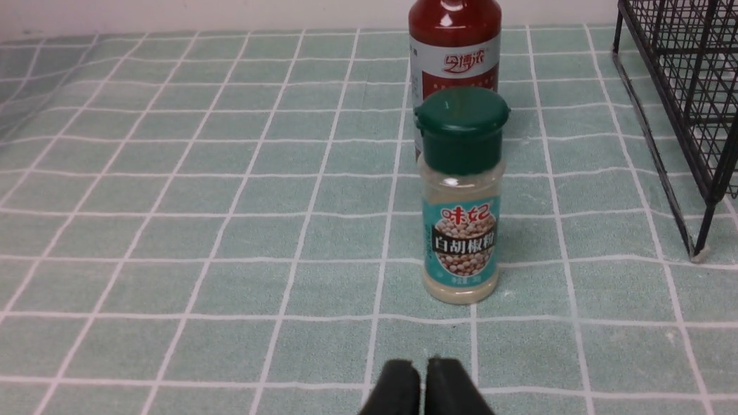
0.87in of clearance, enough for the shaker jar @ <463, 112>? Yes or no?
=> no
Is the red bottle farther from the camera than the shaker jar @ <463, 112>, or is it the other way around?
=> red bottle
